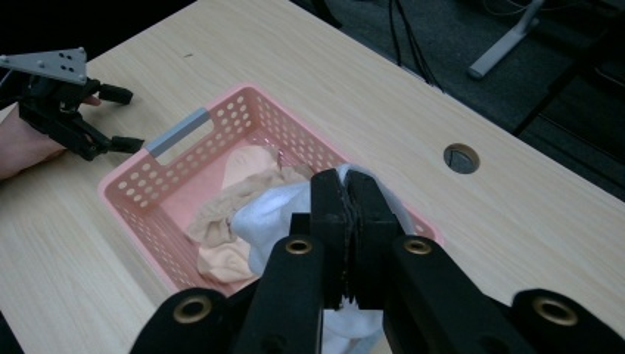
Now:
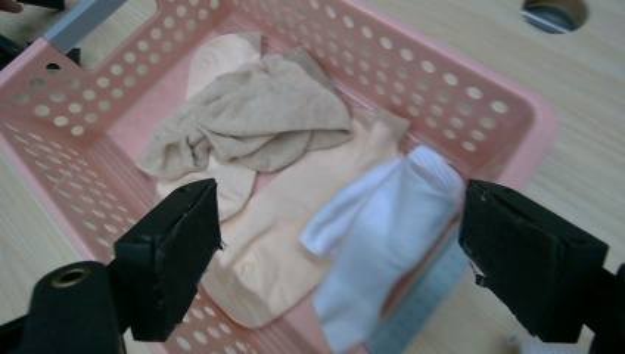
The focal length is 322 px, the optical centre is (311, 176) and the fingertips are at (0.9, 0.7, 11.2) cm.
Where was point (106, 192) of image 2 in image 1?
[164, 251]
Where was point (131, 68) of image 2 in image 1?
[188, 164]
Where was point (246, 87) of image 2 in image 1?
[269, 189]
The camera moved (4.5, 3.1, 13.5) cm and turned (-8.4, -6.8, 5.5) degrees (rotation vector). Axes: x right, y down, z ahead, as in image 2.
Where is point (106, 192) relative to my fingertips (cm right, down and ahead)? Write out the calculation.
Same point in image 1: (164, 251)
Lens distortion: small
Corrected for the turn = (164, 251) rotated by (8.4, 6.8, -5.5) degrees = (216, 211)
Shift in x = 216 - 106 = 110 px
Pixels from centre = 216 - 311 = -95 px
Depth = (focal length * move right - pixels from centre * move ahead) / shift = (322 * 4.5 - (-95) * 13.5) / 110 = (1449 - (-1282.5)) / 110 = 2731.5 / 110 = 24.8 cm
Right of the camera ≈ -16.0 cm
Down from the camera ≈ 1.2 cm
From the fingertips = (right, down, depth) - fingertips = (-16.0, 1.2, 24.8) - (0.9, 0.7, 11.2) = (-16.9, 0.5, 13.6) cm
If I closed now, would that point be between the fingertips? no
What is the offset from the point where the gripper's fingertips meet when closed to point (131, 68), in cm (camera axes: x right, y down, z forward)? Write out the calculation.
Same point in image 1: (188, 164)
Lens distortion: small
Corrected for the turn = (188, 164) rotated by (8.4, 6.8, -5.5) degrees = (226, 127)
Shift in x = 226 - 131 = 95 px
Pixels from centre = 226 - 311 = -85 px
Depth = (focal length * move right - pixels from centre * move ahead) / shift = (322 * 4.5 - (-85) * 13.5) / 95 = (1449 - (-1147.5)) / 95 = 2596.5 / 95 = 27.3 cm
Right of the camera ≈ -15.4 cm
Down from the camera ≈ -9.3 cm
From the fingertips = (right, down, depth) - fingertips = (-15.4, -9.3, 27.3) - (0.9, 0.7, 11.2) = (-16.3, -10.0, 16.1) cm
If I closed now, would that point be between the fingertips? no
